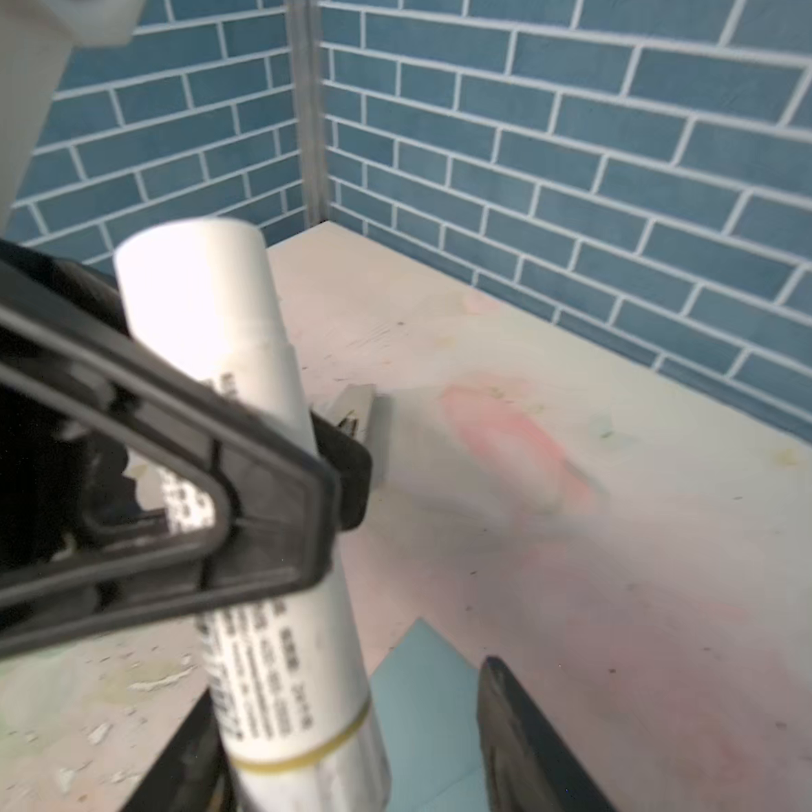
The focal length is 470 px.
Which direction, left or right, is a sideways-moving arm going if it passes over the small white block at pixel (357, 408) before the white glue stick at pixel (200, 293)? left
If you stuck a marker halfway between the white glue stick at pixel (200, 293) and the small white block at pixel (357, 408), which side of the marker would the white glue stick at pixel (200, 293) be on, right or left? left
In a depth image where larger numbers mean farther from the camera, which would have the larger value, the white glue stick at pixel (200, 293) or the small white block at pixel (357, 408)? the small white block
